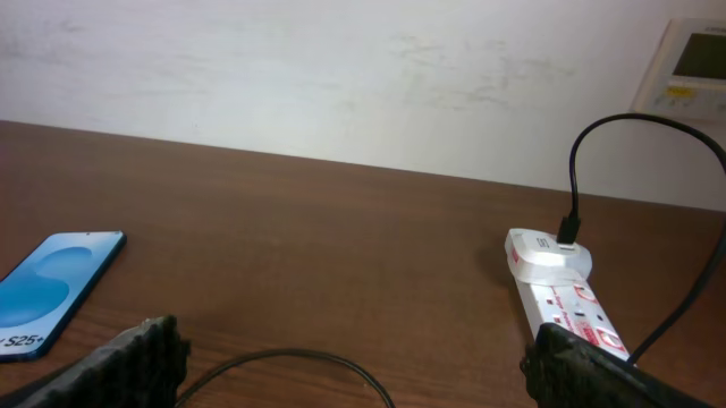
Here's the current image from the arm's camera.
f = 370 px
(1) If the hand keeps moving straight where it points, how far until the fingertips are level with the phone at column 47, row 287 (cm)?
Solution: Roughly 18.6 centimetres ahead of the tips.
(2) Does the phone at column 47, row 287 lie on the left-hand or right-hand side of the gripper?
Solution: That's left.
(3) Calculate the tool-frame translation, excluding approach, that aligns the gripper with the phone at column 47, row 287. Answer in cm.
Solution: You'd move 27.6 centimetres to the left and 12.9 centimetres down.
